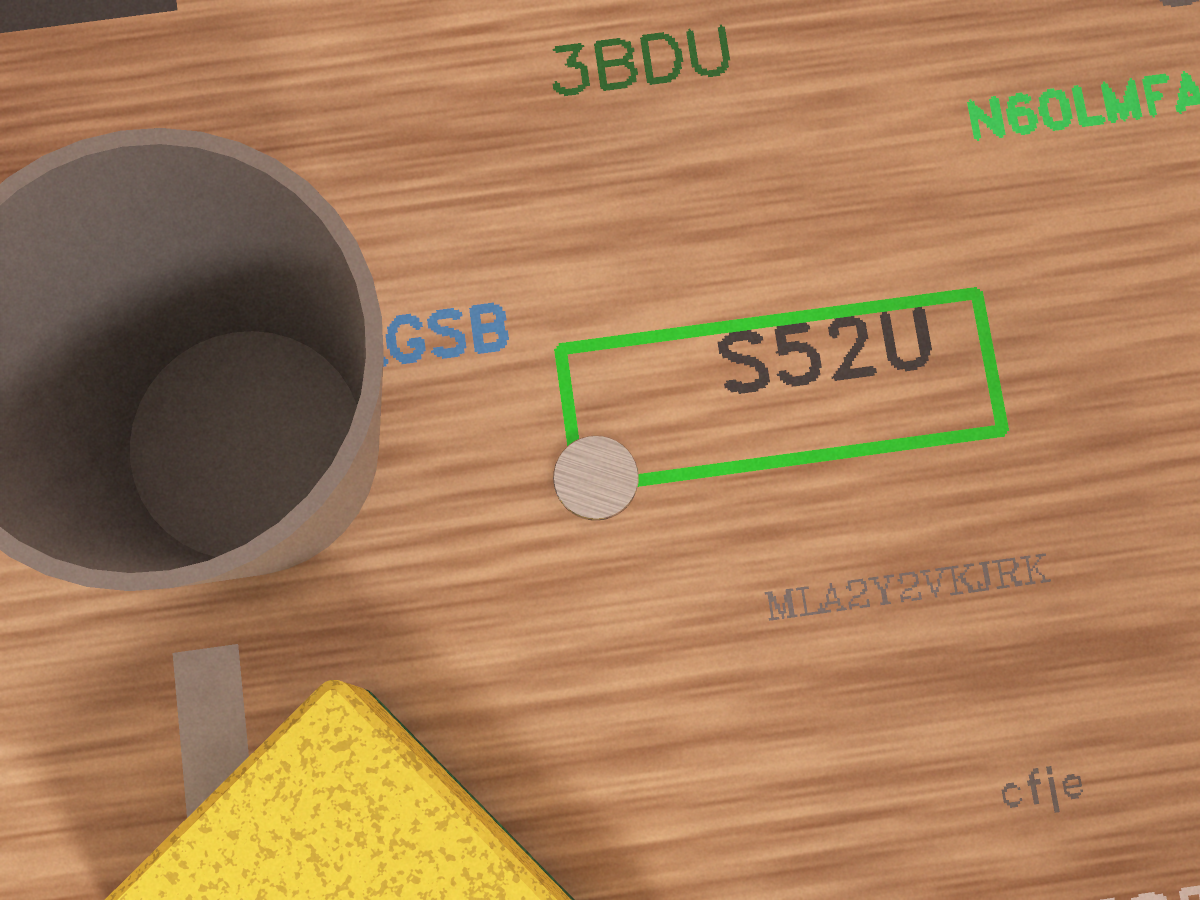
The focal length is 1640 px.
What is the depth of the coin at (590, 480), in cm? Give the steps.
True span: about 1.8 cm
Edges: (558, 496), (633, 459)
Apparent span = sqrt((633 - 558)^2 + (496 - 459)^2) = 84 px
Distance = focal length * true span / apparent span = 1640 * 1.8 / 84 = 35.1 cm
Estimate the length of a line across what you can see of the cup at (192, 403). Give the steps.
True span: about 7.9 cm
Edges: (192, 131), (192, 584)
Apparent span = 584 - 131 = 453 px
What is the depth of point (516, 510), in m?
0.358
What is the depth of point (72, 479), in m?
0.324
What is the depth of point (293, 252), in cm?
31.2
